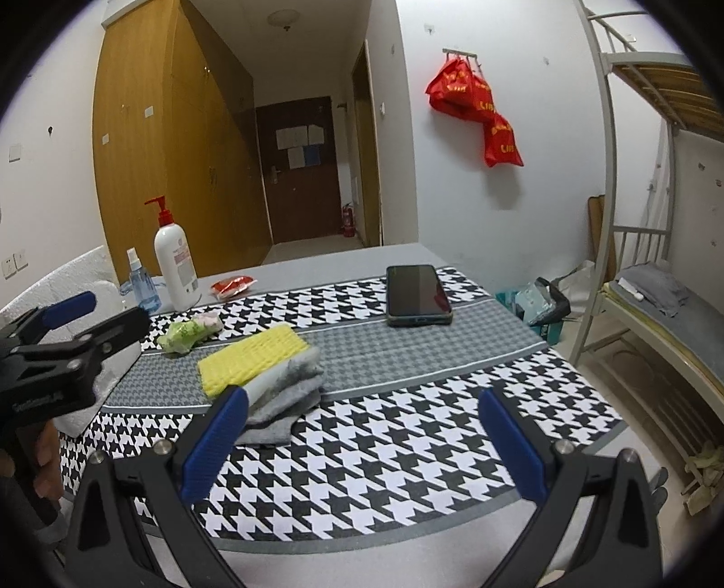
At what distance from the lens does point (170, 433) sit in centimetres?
18.4

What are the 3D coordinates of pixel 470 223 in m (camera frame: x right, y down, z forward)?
(0.576, -0.449, 1.352)

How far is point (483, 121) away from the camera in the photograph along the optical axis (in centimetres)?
104.9

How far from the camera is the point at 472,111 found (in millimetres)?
987

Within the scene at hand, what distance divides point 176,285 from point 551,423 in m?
0.52

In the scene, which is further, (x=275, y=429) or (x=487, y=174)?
(x=487, y=174)

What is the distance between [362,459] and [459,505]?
0.07m

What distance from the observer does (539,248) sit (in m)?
1.48

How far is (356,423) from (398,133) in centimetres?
152.0

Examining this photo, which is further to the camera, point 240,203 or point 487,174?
point 240,203

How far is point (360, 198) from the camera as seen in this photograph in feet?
9.39

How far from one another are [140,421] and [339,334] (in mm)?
243

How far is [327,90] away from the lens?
9.496ft

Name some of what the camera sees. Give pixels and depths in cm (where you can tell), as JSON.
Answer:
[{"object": "blue spray bottle", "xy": [140, 281], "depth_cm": 39.4}, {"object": "white pump bottle", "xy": [173, 262], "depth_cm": 36.8}, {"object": "yellow foam net", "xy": [251, 356]}, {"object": "folded grey towel", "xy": [285, 393], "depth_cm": 20.3}, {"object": "crumpled green plastic bag", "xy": [186, 334], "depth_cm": 28.8}, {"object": "red packet", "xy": [233, 285], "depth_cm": 41.7}]

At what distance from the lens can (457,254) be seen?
1.42m

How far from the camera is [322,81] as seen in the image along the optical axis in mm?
2817

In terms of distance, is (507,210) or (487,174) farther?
(507,210)

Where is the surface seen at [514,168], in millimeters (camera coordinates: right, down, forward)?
(845, -774, 1230)
